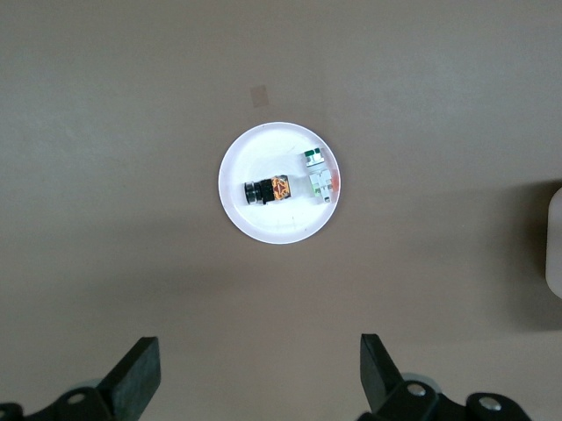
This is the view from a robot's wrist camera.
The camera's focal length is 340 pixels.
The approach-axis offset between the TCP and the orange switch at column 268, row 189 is 35.0 centimeters.
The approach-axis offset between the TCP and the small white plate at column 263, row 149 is 36.9 centimeters.
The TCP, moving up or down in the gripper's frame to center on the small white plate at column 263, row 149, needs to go 12.9 centimeters up.
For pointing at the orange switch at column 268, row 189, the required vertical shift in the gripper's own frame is up.
